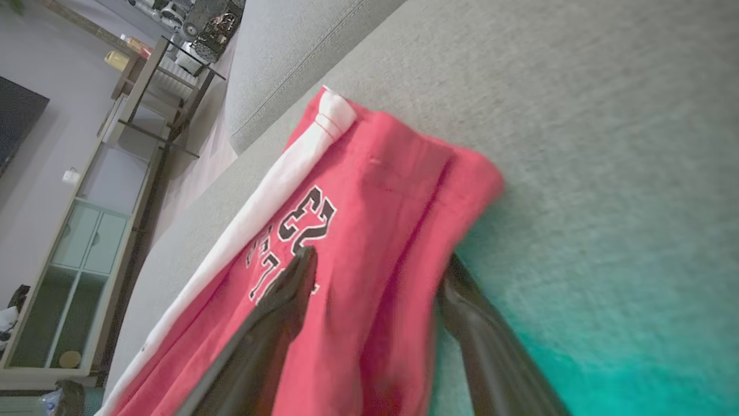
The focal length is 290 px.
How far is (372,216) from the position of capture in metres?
0.09

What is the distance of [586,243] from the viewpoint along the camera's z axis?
0.07m

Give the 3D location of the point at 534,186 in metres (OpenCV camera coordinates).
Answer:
(0.051, -0.014, 0.087)

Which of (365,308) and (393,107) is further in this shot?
(393,107)

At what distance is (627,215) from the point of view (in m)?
0.07

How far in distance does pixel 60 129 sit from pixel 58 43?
859 millimetres

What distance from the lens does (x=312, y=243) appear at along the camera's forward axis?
12.9 cm

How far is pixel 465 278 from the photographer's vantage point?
0.09m

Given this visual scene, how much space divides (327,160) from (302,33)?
0.34 meters

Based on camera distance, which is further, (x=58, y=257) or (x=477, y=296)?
(x=58, y=257)

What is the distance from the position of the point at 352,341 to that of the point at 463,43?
0.450 ft

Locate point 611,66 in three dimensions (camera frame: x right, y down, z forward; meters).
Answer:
(0.074, -0.050, 0.083)

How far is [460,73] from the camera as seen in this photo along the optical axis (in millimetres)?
124

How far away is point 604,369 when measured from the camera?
64mm

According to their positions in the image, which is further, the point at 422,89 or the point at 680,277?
the point at 422,89

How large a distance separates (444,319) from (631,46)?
0.10 m

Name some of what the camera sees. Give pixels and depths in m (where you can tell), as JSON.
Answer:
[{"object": "green glow", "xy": [623, 359], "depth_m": 0.062}, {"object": "glass-door cabinet", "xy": [63, 289]}]

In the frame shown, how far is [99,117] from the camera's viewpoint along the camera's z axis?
7.385 feet
